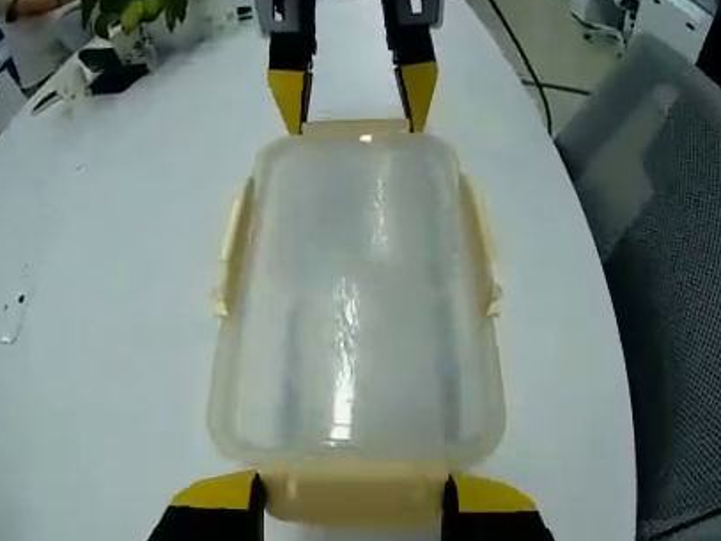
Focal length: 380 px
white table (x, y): (59, 325)
